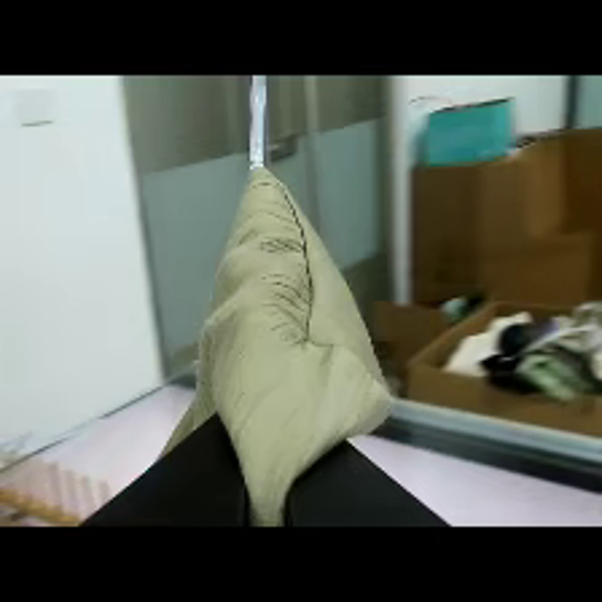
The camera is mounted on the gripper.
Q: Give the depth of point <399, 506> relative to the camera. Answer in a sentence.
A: I'd estimate 5.9 in.
